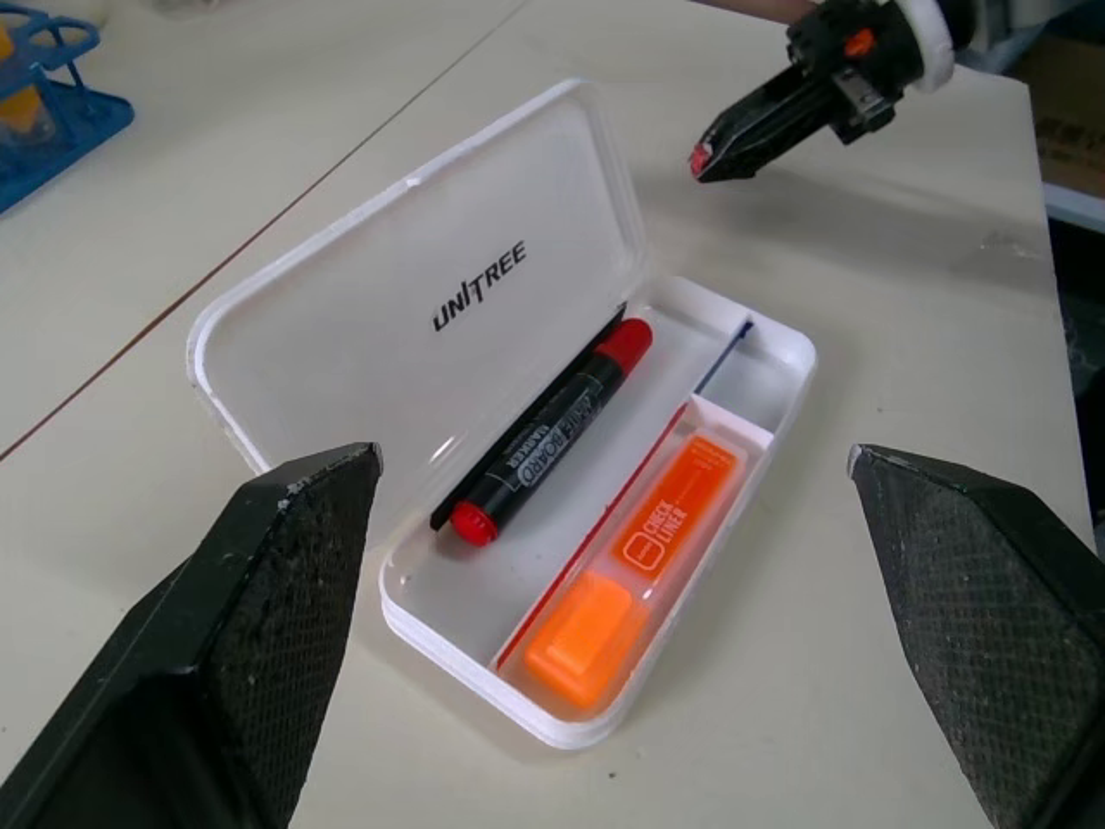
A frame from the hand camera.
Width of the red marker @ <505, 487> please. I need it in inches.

0.7

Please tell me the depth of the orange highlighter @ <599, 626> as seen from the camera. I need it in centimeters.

20.8

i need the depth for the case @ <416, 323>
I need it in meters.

0.219

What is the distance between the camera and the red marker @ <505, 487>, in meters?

0.232

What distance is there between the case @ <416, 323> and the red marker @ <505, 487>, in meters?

0.062

